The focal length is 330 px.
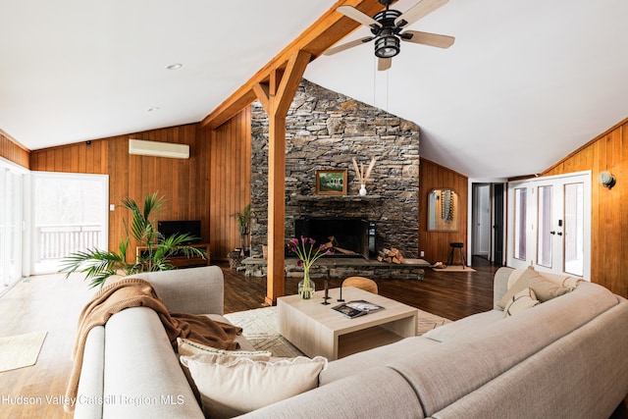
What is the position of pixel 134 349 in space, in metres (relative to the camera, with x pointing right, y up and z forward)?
(-0.61, -0.47, 1.10)

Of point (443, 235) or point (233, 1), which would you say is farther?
point (443, 235)

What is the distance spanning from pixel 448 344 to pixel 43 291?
17.8ft

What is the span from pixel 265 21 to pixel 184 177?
4.77m

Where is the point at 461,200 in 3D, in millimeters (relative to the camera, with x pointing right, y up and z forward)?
(3225, 193, 7129)

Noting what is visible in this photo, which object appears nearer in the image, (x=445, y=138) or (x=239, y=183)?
(x=445, y=138)

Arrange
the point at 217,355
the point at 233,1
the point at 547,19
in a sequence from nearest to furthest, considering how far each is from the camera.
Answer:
the point at 217,355
the point at 233,1
the point at 547,19

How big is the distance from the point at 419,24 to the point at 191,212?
5604 millimetres

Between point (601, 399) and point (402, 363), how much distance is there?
1328mm

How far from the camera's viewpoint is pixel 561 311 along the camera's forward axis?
63.3 inches

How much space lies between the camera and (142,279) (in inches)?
90.3

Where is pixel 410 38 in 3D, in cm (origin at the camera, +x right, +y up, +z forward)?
(75, 132, 252)

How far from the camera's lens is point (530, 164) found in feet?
19.1

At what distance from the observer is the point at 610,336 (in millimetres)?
1649

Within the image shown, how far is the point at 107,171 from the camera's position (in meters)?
6.19

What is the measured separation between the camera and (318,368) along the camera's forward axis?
1.04 metres

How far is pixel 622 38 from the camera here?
3014 millimetres

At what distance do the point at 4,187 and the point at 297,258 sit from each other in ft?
14.5

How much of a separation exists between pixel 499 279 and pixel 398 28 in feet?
7.19

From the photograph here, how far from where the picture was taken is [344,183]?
6.04m

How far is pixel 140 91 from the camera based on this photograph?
4035mm

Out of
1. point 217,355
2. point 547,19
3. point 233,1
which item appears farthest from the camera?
point 547,19
